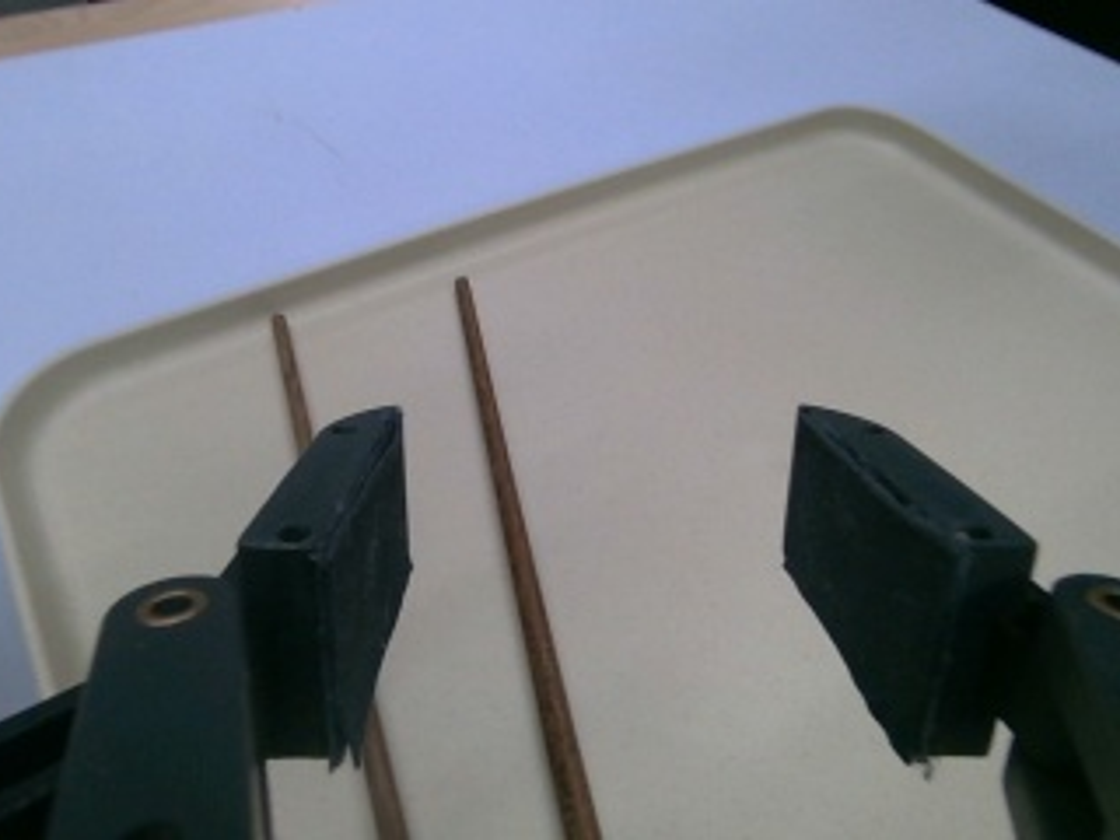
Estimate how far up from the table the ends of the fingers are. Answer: 83 mm.
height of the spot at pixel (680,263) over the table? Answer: 0 mm.
